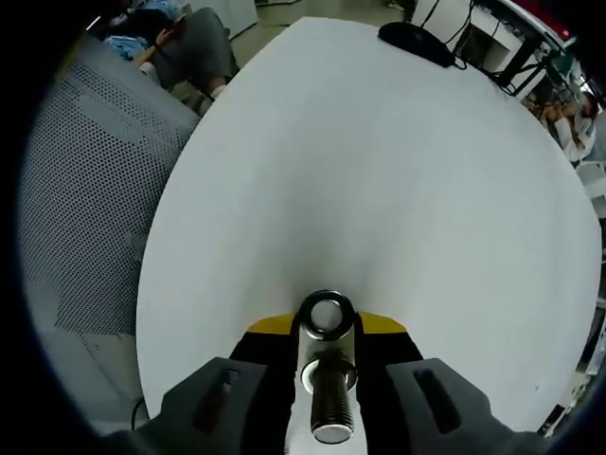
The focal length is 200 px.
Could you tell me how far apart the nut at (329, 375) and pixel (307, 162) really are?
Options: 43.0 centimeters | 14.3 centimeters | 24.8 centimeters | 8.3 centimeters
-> 14.3 centimeters
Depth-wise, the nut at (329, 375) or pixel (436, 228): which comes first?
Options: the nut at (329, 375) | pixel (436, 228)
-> the nut at (329, 375)
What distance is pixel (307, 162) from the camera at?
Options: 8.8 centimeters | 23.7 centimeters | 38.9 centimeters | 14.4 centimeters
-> 14.4 centimeters
